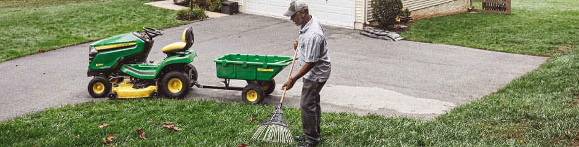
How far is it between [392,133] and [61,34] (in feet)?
41.7

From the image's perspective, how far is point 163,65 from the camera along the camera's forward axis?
9909 millimetres

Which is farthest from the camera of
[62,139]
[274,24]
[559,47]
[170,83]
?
[274,24]

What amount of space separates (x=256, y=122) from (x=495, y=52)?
30.4 feet

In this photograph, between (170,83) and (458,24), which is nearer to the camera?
(170,83)

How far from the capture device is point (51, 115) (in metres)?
8.78

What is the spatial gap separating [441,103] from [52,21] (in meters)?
13.9

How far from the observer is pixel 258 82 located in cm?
974

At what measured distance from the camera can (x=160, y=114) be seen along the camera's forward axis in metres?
8.64

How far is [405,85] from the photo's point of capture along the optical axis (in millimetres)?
11449

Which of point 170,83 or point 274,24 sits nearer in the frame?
point 170,83

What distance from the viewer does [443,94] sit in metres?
10.6

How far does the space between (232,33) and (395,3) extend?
15.9 ft

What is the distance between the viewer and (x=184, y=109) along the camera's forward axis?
8901 millimetres

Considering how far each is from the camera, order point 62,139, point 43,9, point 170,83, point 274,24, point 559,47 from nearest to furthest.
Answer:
point 62,139, point 170,83, point 559,47, point 274,24, point 43,9

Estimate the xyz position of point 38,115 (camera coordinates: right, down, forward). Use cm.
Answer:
(-333, 56, 879)

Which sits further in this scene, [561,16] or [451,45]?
[561,16]

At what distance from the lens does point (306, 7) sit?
6.87 meters

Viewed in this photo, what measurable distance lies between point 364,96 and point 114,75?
12.9 ft

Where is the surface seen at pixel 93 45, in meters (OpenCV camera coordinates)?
(-3.02, -0.43, 10.17)

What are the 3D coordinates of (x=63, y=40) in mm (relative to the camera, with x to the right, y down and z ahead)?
(-5763, -848, 16853)

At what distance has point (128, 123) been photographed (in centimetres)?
810

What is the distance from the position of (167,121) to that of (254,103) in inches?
69.1
